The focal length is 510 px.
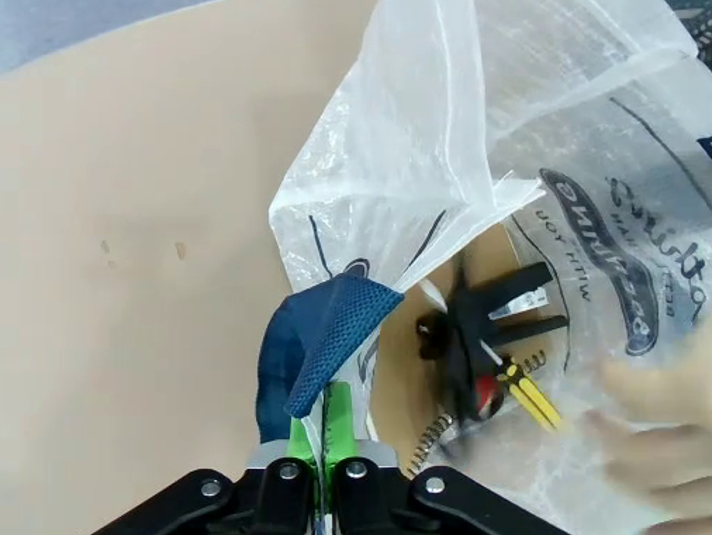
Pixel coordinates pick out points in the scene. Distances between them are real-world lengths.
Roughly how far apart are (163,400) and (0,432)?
15.4 cm

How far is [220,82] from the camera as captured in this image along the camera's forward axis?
36.9 centimetres

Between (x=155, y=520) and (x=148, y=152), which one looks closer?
(x=155, y=520)

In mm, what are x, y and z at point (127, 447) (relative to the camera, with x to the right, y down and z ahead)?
(-179, 142, 358)

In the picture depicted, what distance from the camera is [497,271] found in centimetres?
35.6

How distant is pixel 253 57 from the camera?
1.224 feet

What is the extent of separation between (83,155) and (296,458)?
0.34m

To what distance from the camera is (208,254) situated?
370 millimetres

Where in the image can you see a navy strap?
(314, 349)

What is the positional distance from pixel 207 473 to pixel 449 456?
295mm

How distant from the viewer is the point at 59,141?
1.138ft

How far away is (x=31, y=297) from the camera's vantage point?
13.54 inches

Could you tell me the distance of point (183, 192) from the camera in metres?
0.37

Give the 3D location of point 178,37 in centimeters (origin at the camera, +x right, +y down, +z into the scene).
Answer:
(-14.0, -18.4, 36.2)

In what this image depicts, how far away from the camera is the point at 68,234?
349 millimetres

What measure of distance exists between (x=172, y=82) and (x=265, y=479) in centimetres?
34.7

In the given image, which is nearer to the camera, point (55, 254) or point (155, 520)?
point (155, 520)
